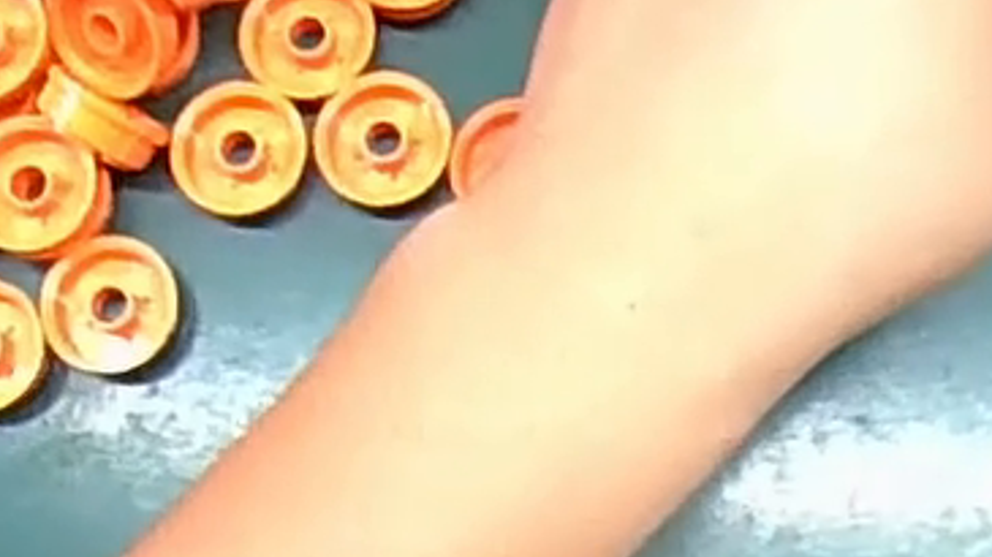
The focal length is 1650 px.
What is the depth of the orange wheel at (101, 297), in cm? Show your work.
Endpoints: (37, 304), (181, 304)
Real size ~ 2.7 cm
Apparent size = 181 - 37 = 144 px
Depth = focal length * real size / apparent size = 1650 * 2.7 / 144 = 30.9 cm
